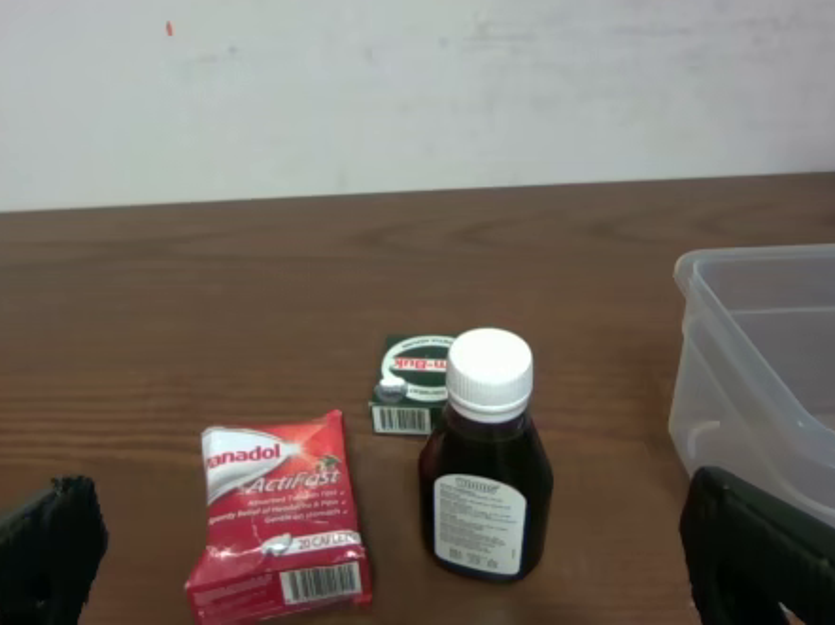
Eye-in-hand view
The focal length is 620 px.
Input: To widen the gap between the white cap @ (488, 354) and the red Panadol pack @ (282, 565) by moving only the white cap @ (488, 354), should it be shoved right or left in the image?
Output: Right
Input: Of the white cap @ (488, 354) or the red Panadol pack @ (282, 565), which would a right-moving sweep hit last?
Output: The white cap
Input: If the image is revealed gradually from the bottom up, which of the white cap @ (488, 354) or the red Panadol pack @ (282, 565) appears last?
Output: The white cap
